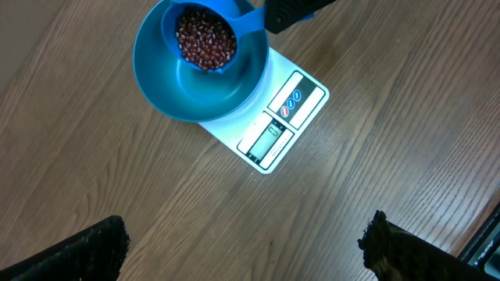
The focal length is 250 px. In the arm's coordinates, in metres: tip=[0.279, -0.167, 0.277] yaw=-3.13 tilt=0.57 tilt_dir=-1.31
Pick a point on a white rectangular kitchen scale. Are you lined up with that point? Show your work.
White rectangular kitchen scale: pixel (259, 131)
Going straight down, the gripper lands at: (279, 182)
Gap right in the image ≈ -0.028 m
Gap up in the image ≈ 0.073 m
Image right, in the arm's axes = (cos(yaw), sin(yaw)) = (cos(-3.13), sin(-3.13)) = (-1.000, -0.012)
Image up, in the arm's axes = (-sin(yaw), cos(yaw)) = (0.012, -1.000)
Move = gap right × image right + gap up × image up = -0.028 × (-1.000, -0.012) + 0.073 × (0.012, -1.000) = (0.029, -0.073) m
New position = tip + move = (0.279, -0.167) + (0.029, -0.073) = (0.308, -0.240) m
Distance to move = √(0.029² + (-0.073)²) = 0.079 m
Lined up (within 0.02 m)? 0.079 ≥ 0.02, so no
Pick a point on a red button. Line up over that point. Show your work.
Red button: pixel (285, 110)
Going straight down, the gripper lands at: (279, 182)
Gap right in the image ≈ 0.009 m
Gap up in the image ≈ 0.103 m
Image right, in the arm's axes = (cos(yaw), sin(yaw)) = (cos(-3.13), sin(-3.13)) = (-1.000, -0.012)
Image up, in the arm's axes = (-sin(yaw), cos(yaw)) = (0.012, -1.000)
Move = gap right × image right + gap up × image up = 0.009 × (-1.000, -0.012) + 0.103 × (0.012, -1.000) = (-0.008, -0.103) m
New position = tip + move = (0.279, -0.167) + (-0.008, -0.103) = (0.271, -0.270) m
Distance to move = √((-0.008)² + (-0.103)²) = 0.103 m
Lined up to begin with (within 0.02 m)? 0.103 ≥ 0.02, so no
